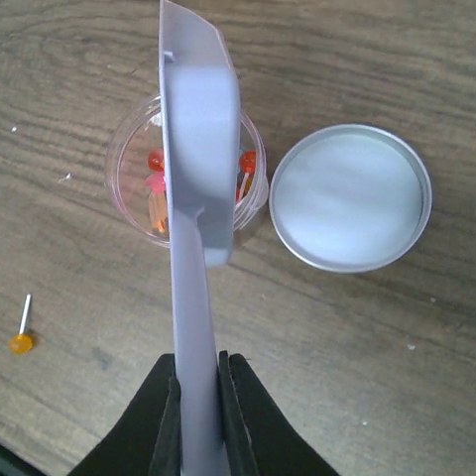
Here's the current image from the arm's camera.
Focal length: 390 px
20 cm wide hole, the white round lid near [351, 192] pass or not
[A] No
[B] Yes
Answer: B
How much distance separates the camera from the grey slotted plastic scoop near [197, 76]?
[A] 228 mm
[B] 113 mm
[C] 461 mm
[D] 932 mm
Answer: B
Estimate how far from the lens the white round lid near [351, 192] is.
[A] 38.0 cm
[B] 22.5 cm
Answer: B
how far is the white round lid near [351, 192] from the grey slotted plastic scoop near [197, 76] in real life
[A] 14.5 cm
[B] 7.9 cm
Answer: A
